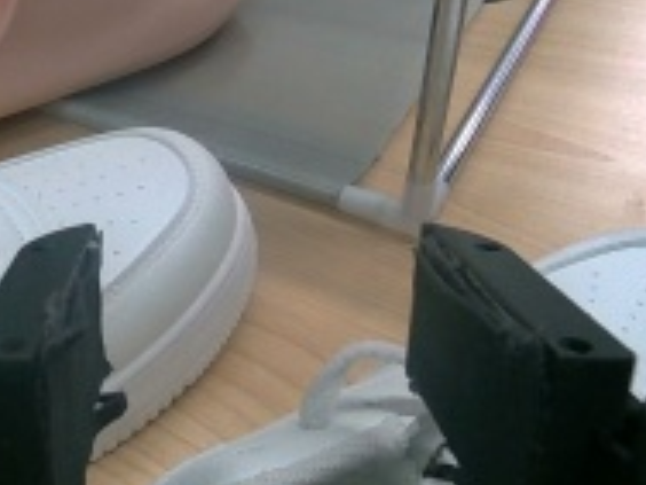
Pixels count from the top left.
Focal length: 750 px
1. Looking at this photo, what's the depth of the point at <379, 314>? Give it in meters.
0.270
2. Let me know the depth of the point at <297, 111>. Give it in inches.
13.7
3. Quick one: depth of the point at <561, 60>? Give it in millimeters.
387
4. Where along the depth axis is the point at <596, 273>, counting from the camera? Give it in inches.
8.2
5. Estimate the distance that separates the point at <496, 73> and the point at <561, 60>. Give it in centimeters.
4.2
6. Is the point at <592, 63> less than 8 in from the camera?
no
